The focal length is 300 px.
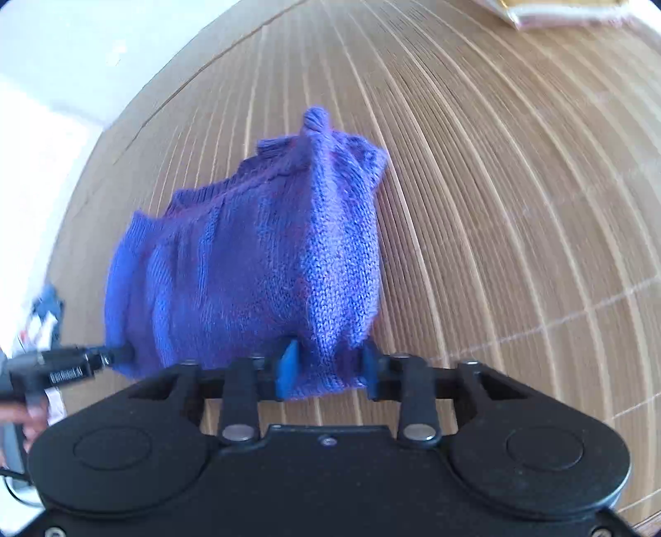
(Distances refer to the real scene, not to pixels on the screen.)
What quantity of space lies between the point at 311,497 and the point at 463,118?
0.745 ft

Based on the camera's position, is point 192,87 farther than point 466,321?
Yes

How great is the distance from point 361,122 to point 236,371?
22.1 cm

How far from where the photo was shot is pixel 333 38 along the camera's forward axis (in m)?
0.314

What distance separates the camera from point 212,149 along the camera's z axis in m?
0.365

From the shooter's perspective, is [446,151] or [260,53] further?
[260,53]

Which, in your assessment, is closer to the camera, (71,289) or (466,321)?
(466,321)

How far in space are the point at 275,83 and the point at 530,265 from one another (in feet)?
1.178

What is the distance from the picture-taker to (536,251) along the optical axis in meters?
0.139

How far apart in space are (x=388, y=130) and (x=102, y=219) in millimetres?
709

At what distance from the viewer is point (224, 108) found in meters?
0.395

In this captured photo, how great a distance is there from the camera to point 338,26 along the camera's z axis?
12.59 inches

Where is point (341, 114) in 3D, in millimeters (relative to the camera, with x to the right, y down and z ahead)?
(12, -141, 251)

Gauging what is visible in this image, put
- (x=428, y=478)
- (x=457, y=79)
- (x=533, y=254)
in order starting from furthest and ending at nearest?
(x=457, y=79) → (x=533, y=254) → (x=428, y=478)

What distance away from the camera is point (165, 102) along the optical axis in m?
0.664

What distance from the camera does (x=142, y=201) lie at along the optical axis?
0.453m

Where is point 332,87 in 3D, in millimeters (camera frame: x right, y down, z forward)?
(5, -187, 273)

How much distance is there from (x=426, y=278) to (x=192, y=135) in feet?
1.416

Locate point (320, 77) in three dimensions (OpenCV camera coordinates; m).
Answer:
(-0.007, -0.214, 0.291)

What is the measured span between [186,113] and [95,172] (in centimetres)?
80.1

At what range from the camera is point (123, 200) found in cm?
53.4

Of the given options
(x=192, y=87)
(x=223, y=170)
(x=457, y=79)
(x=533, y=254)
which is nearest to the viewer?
(x=533, y=254)

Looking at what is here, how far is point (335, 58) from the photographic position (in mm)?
291
